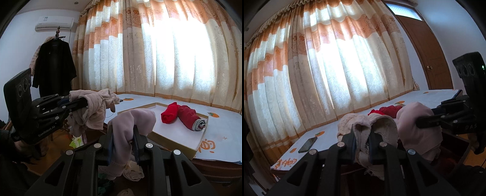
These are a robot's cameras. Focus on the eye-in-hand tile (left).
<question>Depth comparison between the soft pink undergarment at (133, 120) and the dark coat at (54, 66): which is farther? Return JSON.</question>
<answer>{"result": "dark coat"}</answer>
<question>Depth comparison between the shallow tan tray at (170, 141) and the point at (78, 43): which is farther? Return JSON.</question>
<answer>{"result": "point at (78, 43)"}</answer>
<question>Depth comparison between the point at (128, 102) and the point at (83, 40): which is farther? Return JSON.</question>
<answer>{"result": "point at (83, 40)"}</answer>
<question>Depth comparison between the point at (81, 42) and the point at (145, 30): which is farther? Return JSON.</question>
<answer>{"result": "point at (81, 42)"}</answer>
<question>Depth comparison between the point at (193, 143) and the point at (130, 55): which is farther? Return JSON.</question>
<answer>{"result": "point at (130, 55)"}</answer>
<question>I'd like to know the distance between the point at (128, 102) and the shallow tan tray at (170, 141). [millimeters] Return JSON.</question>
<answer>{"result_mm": 446}</answer>
